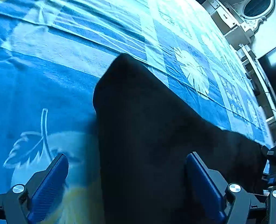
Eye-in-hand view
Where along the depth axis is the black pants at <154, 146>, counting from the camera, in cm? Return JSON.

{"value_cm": 12.2}

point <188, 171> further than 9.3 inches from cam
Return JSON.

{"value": false}

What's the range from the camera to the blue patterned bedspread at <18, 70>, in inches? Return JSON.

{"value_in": 4.7}

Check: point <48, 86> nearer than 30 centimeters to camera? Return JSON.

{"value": true}

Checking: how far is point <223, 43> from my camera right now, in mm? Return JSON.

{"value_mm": 943}

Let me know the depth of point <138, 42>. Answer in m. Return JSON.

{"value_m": 0.257}

